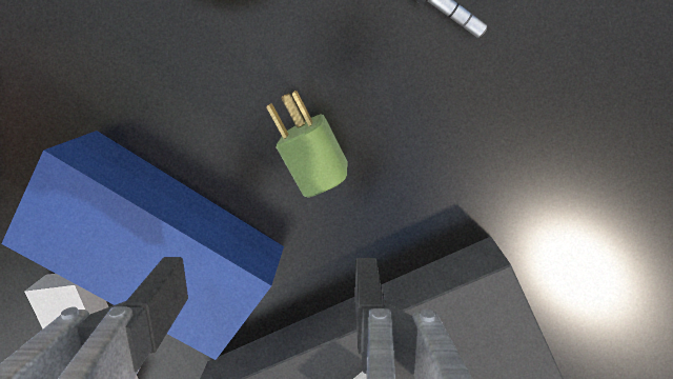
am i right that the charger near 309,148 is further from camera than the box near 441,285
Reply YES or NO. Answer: NO
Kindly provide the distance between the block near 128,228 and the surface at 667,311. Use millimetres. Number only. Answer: 297
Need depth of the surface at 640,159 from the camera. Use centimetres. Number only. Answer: 20.8
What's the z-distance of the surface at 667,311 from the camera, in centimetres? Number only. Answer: 23.8
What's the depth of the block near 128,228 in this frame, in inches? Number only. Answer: 7.3
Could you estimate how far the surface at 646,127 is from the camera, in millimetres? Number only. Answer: 202
